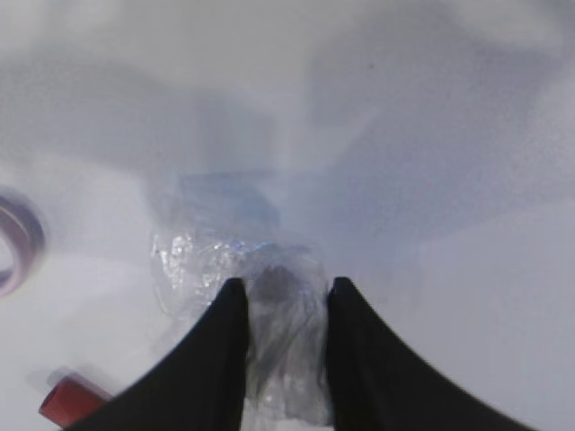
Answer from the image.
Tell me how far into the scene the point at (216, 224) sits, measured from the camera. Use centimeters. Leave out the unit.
13.7
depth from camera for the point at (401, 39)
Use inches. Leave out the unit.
4.6
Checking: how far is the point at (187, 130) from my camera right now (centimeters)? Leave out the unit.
12.4
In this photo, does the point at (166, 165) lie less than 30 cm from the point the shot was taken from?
Yes
